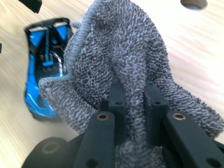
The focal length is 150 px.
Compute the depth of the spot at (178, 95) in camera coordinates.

Roughly 9.6 centimeters from the viewpoint.

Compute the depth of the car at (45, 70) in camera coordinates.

Roughly 19.2 centimeters from the viewpoint.

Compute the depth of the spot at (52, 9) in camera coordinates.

Roughly 30.0 centimeters from the viewpoint.

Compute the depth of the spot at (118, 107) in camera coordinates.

Roughly 7.2 centimeters from the viewpoint.

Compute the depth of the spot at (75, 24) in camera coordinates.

Roughly 24.3 centimeters from the viewpoint.

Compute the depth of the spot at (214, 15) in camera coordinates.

Roughly 25.7 centimeters from the viewpoint.

